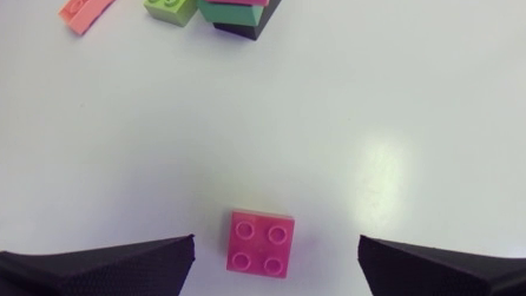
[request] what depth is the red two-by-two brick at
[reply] 128 mm
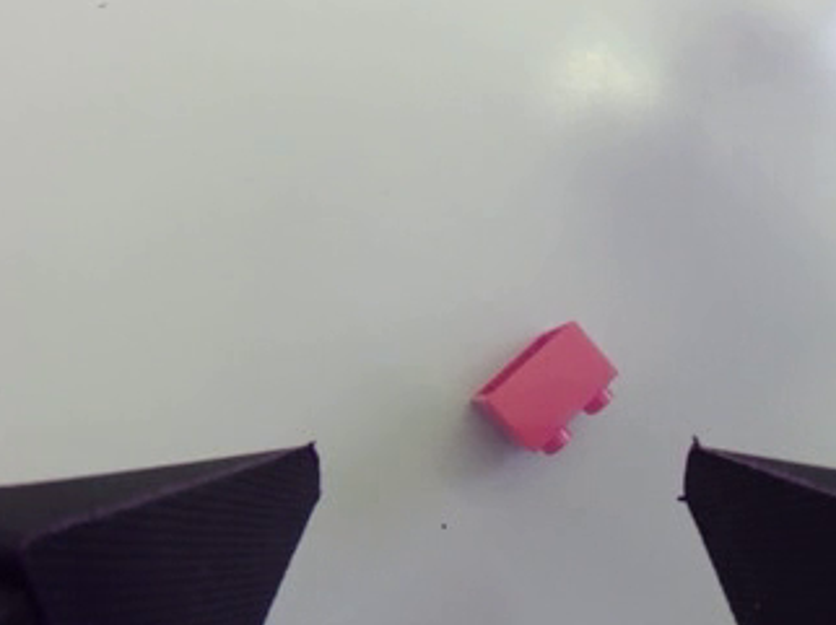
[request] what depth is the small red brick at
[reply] 149 mm
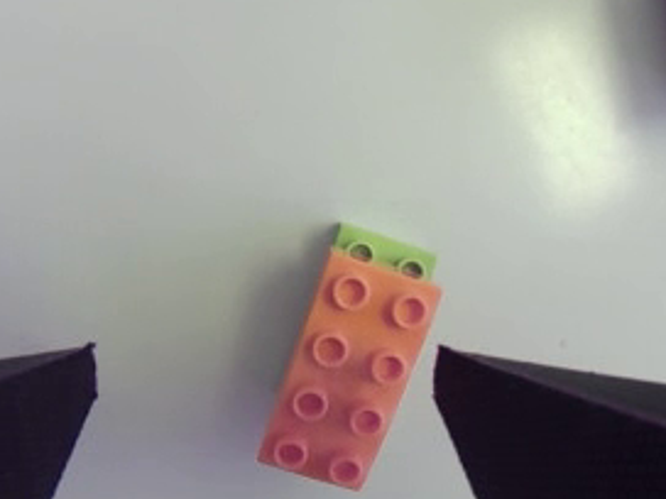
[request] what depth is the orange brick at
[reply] 142 mm
